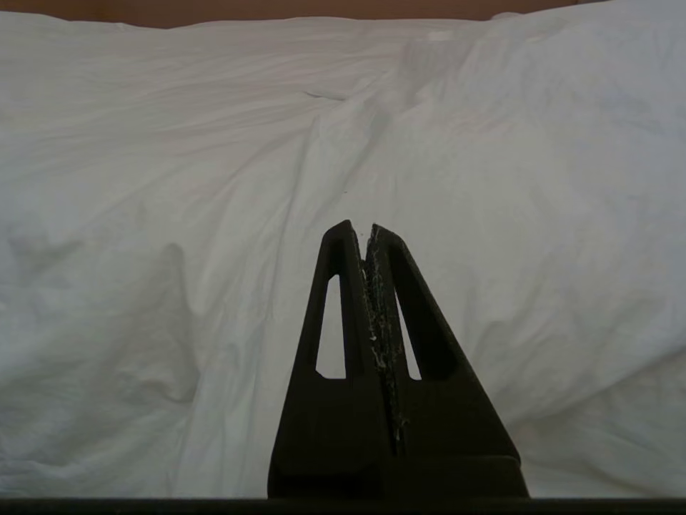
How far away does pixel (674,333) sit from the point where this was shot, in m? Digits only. 0.334
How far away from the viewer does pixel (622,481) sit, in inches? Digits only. 16.5
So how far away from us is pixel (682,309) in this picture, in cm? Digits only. 33.8
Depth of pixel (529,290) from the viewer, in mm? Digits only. 333
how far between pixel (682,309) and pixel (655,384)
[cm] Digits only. 7.6
